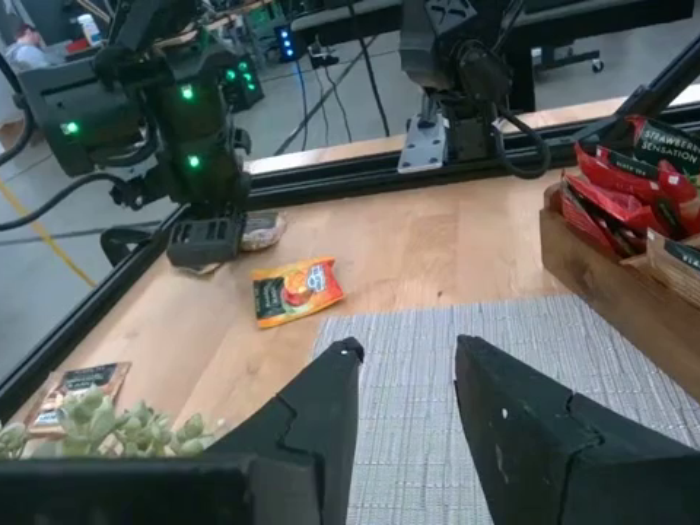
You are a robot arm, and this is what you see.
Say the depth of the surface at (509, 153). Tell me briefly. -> About 19.7 inches from the camera.
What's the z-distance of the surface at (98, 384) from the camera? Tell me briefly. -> It's roughly 14.9 inches from the lens.
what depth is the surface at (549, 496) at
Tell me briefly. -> The surface at (549, 496) sits about 2.4 inches away.
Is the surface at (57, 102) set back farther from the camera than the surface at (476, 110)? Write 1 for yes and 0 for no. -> 0
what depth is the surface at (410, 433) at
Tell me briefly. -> It's 10.7 inches away.
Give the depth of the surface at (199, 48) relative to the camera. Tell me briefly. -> It's about 14.0 inches away.
